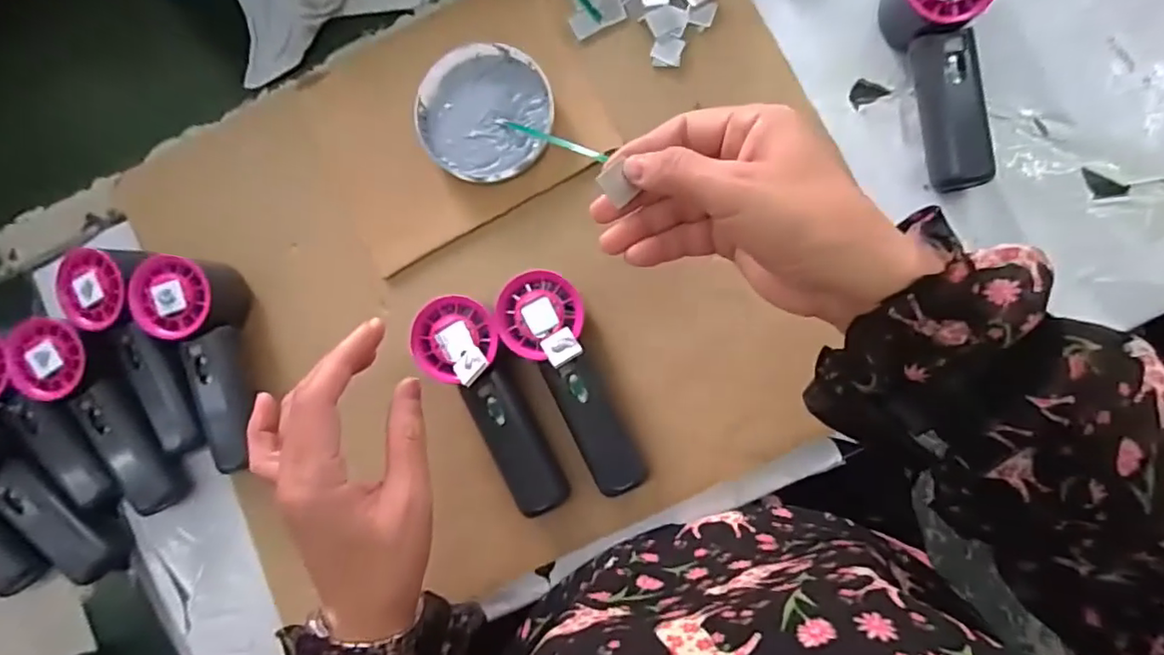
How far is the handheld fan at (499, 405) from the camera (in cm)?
39.9
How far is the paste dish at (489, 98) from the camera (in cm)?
44.1
